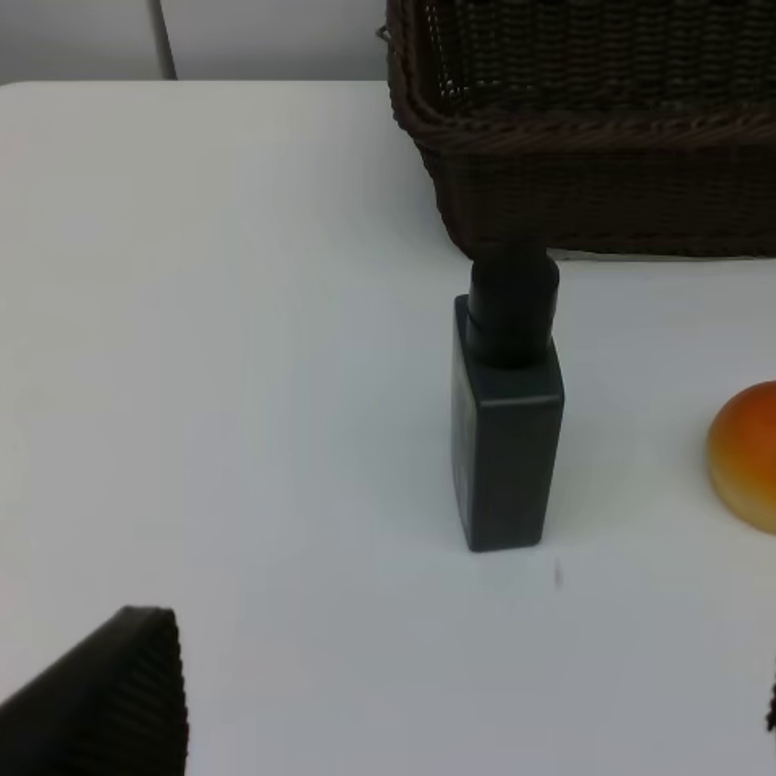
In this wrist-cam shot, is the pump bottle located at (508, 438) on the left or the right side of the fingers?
right
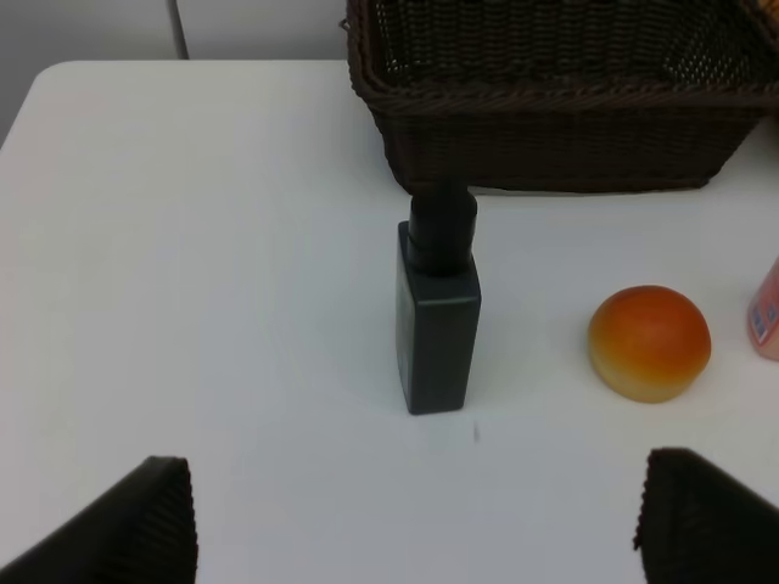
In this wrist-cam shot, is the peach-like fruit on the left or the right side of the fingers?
right
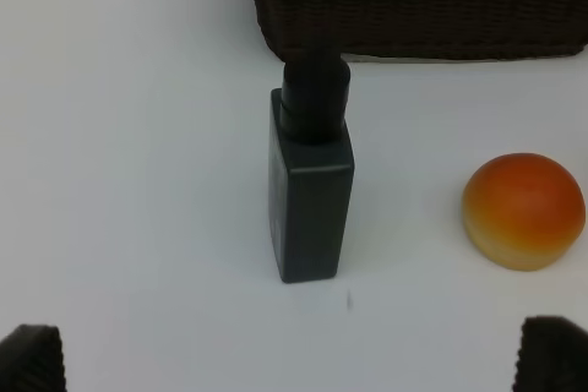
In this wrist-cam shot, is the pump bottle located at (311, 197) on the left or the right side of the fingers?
right
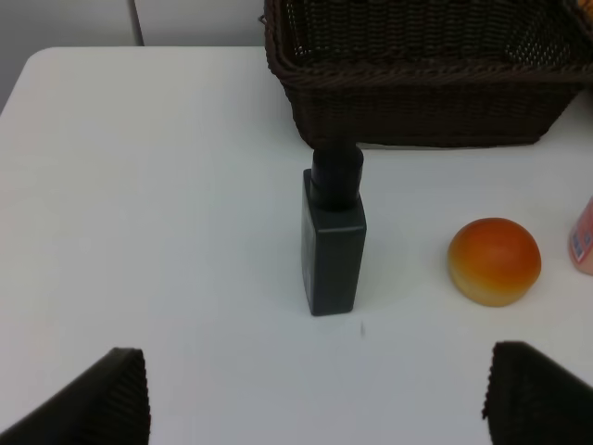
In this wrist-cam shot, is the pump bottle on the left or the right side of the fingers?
right
